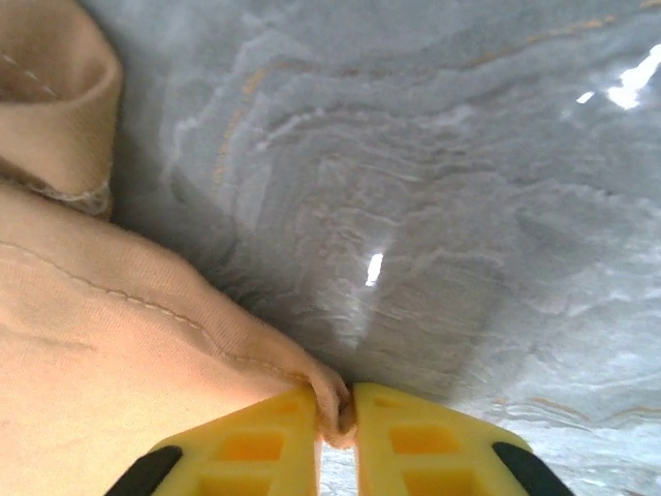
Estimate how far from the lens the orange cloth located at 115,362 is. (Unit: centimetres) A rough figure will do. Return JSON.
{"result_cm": 9}
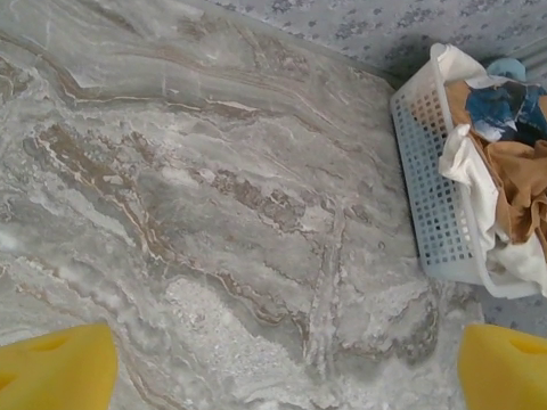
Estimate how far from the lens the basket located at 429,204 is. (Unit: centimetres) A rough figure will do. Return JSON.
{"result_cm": 61}
